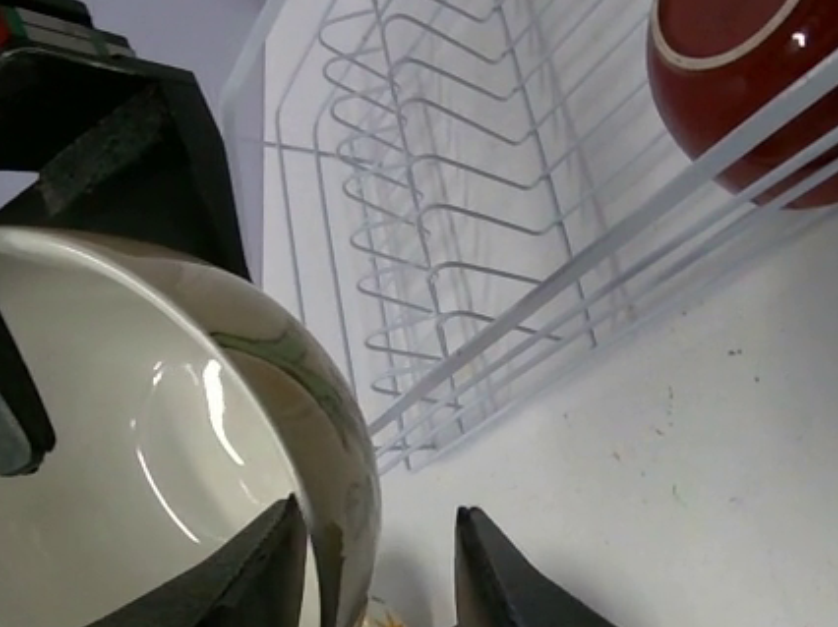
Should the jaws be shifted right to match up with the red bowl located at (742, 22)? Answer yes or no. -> Yes.
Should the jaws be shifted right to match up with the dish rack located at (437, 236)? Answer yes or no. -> Yes.
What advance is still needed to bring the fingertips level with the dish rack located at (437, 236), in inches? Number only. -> 13.8
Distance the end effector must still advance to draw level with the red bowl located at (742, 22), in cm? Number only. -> 16.4
